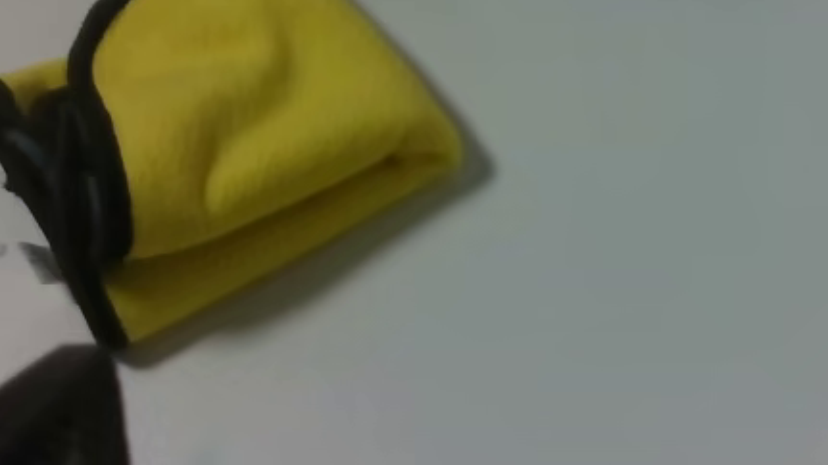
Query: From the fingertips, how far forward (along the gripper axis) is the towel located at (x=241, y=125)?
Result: 28.1 cm more.
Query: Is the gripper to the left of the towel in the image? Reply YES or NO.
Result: NO
